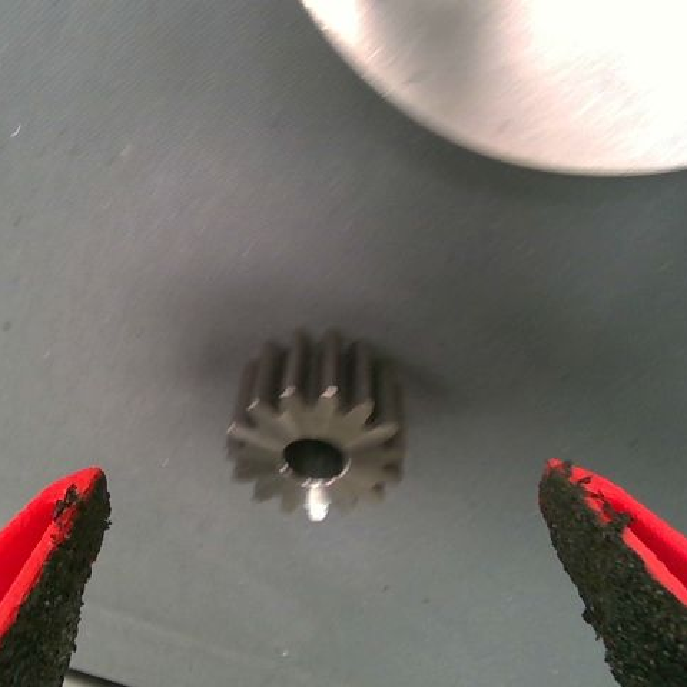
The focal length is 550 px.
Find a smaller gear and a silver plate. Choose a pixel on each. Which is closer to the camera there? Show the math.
Smaller gear: at (315, 431), depth ≈ 12.1 cm
Silver plate: at (530, 73), depth ≈ 9.2 cm
Comparison: 9.2 < 12.1
Closer to the camera: silver plate
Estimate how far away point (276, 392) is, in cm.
12.5
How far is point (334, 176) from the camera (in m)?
0.113
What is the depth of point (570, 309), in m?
0.124
